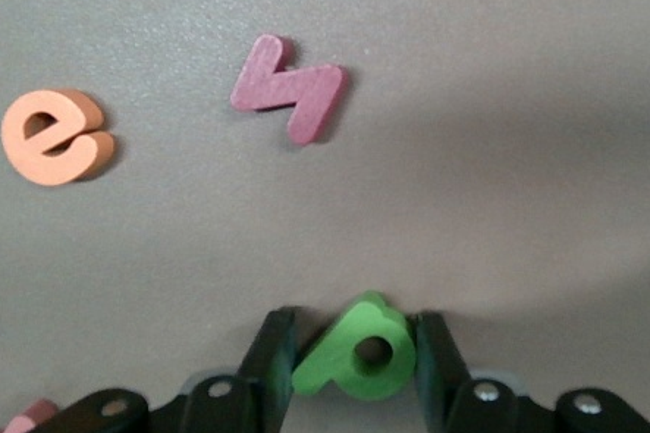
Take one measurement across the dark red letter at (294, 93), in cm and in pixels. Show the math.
True size ≈ 2.6 cm
Opposite edges: (242, 67), (332, 112)
Size in the image = √((332 − 242)² + (112 − 67)²) = 101 px
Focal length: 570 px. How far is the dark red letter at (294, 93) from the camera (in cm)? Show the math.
Depth = focal length × true size / size in the image = 570 × 2.6 / 101 = 14.7 cm
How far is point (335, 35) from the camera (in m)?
0.149
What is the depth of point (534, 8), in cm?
14.4
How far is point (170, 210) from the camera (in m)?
0.157
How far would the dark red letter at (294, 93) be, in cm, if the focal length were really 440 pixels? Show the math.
Depth = focal length × true size / size in the image = 440 × 2.6 / 101 = 11.3 cm
